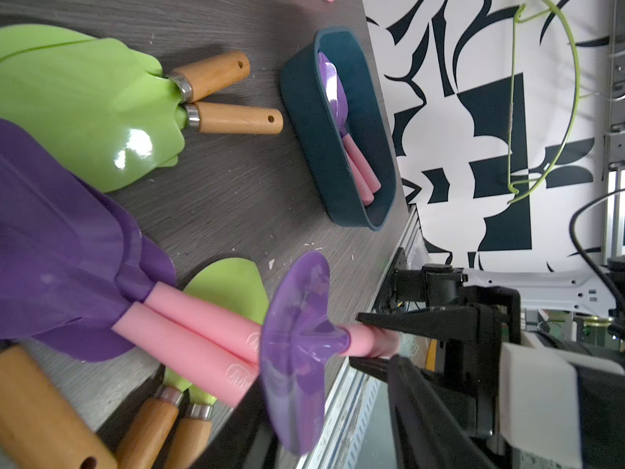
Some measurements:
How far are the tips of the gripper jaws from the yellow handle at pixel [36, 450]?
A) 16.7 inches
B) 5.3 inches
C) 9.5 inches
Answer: B
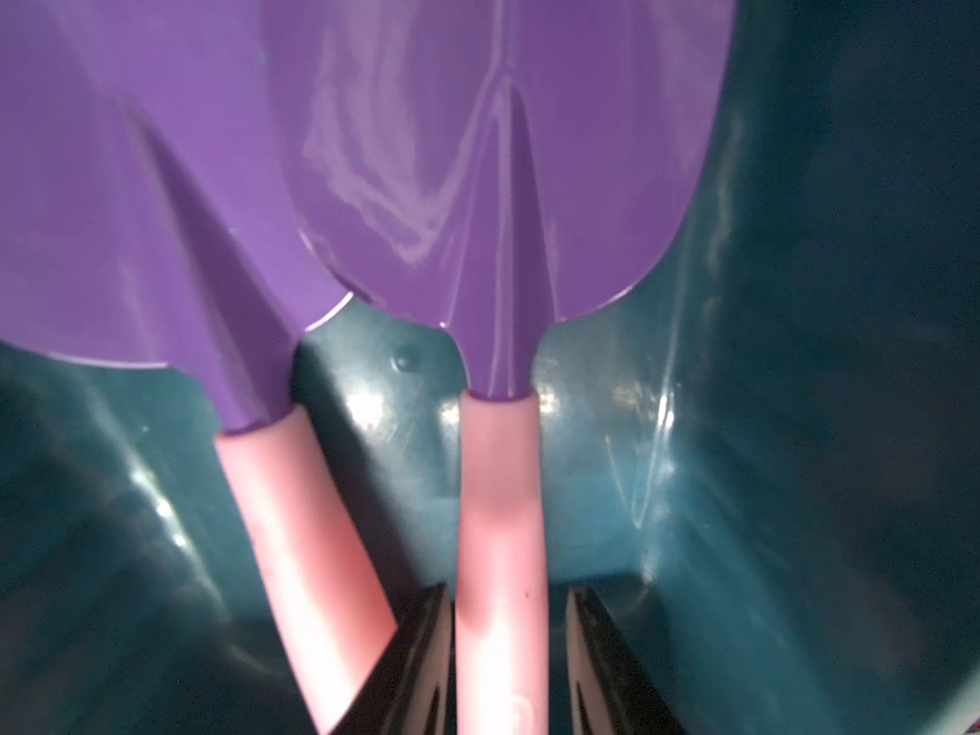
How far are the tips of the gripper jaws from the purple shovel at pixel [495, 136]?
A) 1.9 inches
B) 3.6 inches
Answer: B
